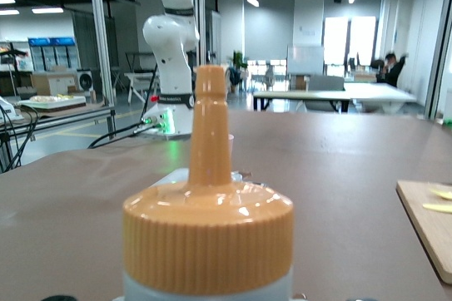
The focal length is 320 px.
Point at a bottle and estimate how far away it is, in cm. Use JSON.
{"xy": [207, 238], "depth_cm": 8.4}
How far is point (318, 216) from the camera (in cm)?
55.9
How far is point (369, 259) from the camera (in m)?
0.434
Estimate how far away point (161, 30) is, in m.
0.986
